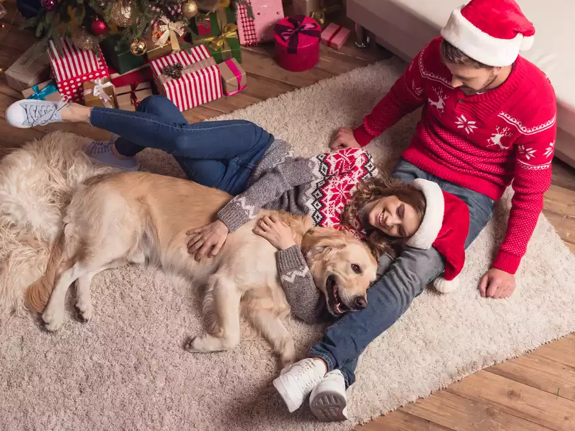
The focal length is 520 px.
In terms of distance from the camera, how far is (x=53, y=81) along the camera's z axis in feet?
9.73

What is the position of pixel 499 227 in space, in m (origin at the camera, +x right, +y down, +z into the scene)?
(1.06, 0.06, 2.60)

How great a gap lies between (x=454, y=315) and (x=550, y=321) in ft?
1.43

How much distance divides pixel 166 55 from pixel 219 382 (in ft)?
6.05

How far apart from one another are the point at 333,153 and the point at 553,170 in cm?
134

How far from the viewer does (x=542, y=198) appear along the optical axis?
101 inches

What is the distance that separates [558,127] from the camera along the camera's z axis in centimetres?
253

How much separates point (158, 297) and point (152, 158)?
0.79 m

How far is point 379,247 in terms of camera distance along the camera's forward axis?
220cm

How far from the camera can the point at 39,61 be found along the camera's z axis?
3019mm

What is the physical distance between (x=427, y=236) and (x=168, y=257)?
3.58 feet

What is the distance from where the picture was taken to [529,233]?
2383mm

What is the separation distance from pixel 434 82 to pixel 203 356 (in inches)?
62.5

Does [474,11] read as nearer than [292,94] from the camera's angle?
Yes

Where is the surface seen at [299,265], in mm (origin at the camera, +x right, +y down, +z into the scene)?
(46, 199, 2068)

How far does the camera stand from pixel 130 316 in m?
2.31

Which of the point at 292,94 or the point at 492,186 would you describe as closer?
the point at 492,186

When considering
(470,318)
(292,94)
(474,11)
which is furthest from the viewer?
(292,94)

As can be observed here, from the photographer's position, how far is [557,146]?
2.67 meters

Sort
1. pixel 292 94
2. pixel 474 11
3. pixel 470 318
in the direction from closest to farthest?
pixel 474 11 < pixel 470 318 < pixel 292 94

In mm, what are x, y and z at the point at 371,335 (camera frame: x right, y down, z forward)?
(344, 490, 2137)

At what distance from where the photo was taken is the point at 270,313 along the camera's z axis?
2.21m

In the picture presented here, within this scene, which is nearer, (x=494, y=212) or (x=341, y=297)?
(x=341, y=297)
